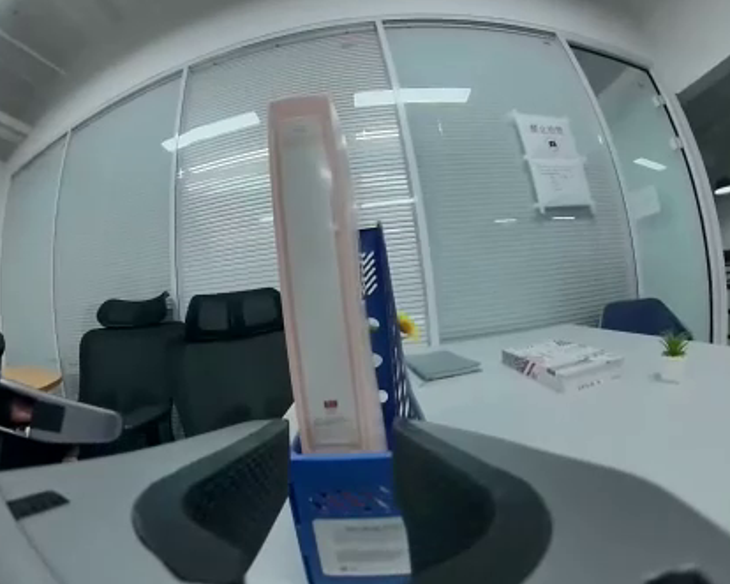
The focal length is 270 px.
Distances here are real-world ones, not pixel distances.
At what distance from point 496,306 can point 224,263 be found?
111.1 centimetres

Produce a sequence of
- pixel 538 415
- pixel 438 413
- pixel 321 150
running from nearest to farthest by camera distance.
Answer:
pixel 321 150
pixel 538 415
pixel 438 413

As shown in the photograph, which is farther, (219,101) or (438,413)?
(219,101)

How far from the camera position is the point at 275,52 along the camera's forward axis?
1041 millimetres

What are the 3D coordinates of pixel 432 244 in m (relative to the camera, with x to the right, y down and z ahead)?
(0.263, -0.183, 1.011)

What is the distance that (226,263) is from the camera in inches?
39.63

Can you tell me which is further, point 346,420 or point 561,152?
point 561,152

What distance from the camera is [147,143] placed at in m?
1.02

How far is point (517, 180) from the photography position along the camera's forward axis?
101.6 cm

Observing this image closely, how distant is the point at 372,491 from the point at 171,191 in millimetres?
1391

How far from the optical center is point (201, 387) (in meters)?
0.66

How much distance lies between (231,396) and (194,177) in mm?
983

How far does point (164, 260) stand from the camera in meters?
1.00

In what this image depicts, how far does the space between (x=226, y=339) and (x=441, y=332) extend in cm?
77.8

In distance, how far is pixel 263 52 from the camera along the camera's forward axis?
1.04 meters

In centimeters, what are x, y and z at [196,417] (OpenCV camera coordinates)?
(-45.7, 35.0, 60.7)

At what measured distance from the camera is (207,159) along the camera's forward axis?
3.350ft

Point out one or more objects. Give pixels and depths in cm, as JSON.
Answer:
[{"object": "folder", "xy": [327, 286], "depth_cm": 12.9}]
